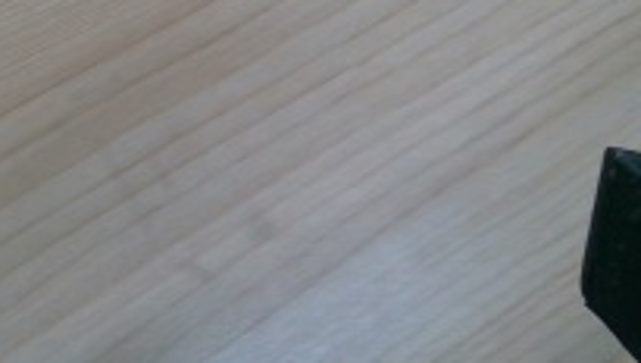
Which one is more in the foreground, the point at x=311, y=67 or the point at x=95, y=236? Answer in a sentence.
The point at x=95, y=236 is closer.
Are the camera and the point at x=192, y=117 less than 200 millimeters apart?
Yep.
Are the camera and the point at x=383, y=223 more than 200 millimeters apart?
Nope.
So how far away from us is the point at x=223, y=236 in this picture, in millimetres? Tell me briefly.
About 143 millimeters.
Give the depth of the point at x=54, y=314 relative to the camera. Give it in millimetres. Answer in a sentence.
It's about 134 millimeters away.
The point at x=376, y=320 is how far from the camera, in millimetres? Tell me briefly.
137 millimeters from the camera.
